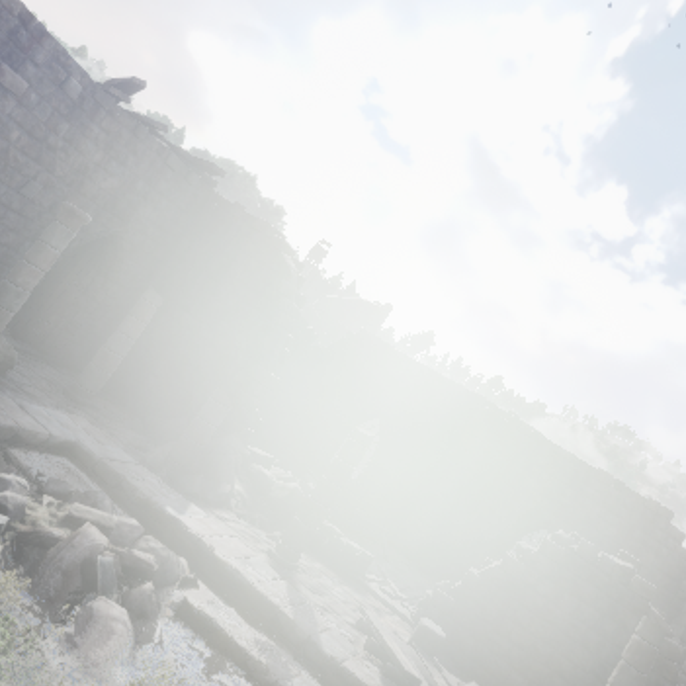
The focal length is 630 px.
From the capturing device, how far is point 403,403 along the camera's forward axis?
26.9 meters

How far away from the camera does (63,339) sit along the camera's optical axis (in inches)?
759

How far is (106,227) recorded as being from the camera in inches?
727

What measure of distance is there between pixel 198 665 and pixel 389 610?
7755mm

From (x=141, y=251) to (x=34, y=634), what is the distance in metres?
14.2

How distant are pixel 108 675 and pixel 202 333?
42.3 feet

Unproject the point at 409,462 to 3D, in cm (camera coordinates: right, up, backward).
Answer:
(290, -494, -2617)

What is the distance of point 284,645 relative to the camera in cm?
1037

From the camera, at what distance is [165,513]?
11.7 m

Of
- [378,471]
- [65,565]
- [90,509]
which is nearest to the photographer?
[65,565]

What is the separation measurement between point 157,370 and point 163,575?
10.6 m

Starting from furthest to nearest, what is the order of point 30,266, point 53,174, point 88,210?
point 88,210 → point 53,174 → point 30,266

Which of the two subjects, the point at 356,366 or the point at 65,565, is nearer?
the point at 65,565

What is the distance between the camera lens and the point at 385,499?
85.5ft

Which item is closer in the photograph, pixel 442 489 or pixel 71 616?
pixel 71 616

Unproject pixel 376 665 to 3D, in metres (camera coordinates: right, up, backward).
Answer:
(0.63, -5.42, -10.82)

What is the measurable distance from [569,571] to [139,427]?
11699 mm

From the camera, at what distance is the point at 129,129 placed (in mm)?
17414

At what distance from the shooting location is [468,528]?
24654 mm

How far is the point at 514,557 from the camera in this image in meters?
14.9

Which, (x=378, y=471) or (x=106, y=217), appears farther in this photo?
(x=378, y=471)

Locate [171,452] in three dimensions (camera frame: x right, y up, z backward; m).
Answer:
(-3.88, -2.51, -15.35)

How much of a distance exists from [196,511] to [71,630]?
483cm
